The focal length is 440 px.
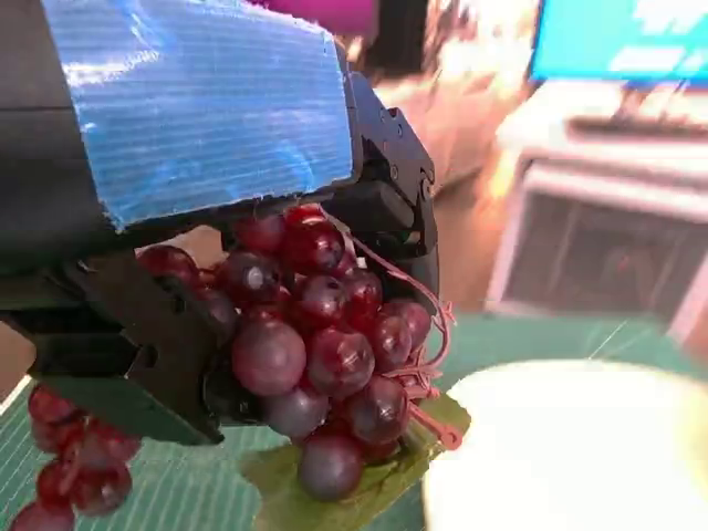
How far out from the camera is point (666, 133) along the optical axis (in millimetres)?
1135

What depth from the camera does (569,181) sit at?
3.620 feet

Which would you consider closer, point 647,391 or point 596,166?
point 647,391

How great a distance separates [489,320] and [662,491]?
0.210 metres

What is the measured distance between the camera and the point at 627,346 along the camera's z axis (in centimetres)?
41.0

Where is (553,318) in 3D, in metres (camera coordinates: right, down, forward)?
(0.212, 0.053, 0.456)

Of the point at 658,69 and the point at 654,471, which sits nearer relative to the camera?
the point at 654,471

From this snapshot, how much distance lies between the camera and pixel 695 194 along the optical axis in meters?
1.004

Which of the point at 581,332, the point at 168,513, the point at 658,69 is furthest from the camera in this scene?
the point at 658,69

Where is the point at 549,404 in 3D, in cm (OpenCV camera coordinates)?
(14.0, 9.7, 30.7)

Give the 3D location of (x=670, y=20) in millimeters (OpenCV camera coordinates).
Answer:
(744, -580, 1007)

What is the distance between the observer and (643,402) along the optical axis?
0.984 ft

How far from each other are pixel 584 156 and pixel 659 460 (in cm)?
93.6

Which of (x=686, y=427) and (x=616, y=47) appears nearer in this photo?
(x=686, y=427)

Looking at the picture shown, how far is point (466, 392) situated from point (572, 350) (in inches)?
6.88

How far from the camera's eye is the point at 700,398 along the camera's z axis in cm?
28.4

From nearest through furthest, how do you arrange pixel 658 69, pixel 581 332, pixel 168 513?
pixel 168 513
pixel 581 332
pixel 658 69

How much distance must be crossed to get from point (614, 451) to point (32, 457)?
0.391 metres

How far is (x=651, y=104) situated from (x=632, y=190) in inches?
14.72

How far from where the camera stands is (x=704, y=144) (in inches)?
42.00

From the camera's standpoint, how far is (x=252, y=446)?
0.990 ft

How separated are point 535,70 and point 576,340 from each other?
97.9 cm

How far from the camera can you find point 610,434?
29.6 centimetres
